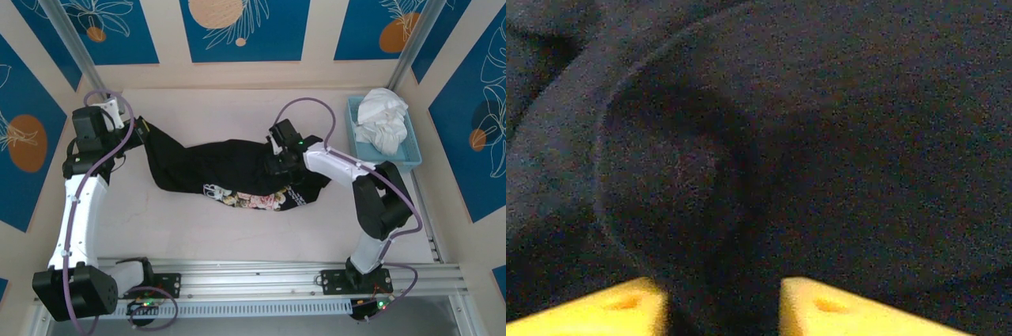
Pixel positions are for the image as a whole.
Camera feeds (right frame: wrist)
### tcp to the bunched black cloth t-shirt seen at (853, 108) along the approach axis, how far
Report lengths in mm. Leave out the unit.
32

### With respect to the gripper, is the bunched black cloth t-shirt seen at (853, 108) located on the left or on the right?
right

